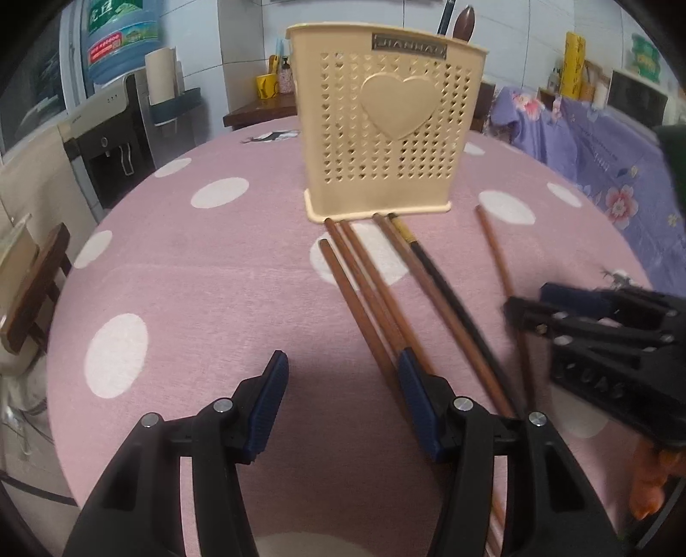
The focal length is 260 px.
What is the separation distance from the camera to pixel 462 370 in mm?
126

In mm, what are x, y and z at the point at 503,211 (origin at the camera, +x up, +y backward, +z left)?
(80, -233, -169)

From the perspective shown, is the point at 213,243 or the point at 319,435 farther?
the point at 213,243

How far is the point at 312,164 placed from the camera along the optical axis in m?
0.172

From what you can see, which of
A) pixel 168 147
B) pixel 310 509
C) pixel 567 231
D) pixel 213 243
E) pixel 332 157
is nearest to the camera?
pixel 310 509

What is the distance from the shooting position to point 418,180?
0.196m

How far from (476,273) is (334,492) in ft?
0.537

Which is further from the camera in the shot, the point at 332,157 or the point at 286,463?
the point at 332,157

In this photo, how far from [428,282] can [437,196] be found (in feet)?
0.316

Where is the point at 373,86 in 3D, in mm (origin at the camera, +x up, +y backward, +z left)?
(127, -129, -19)

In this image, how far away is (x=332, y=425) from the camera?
110 mm

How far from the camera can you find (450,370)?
127 millimetres

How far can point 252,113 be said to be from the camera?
624mm

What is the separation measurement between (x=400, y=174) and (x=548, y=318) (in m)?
0.150

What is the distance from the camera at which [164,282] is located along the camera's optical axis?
17.0cm

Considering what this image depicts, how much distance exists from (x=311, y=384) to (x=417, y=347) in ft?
0.191

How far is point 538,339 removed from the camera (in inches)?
5.25
